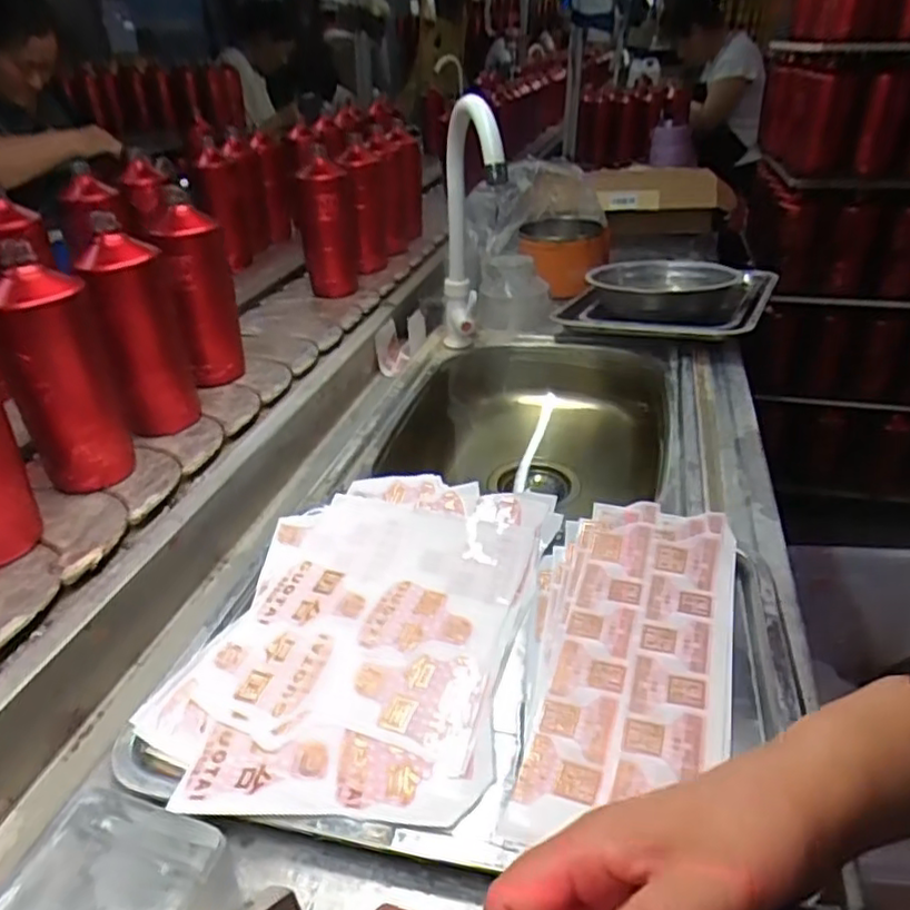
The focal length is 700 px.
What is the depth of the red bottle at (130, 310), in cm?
68.1
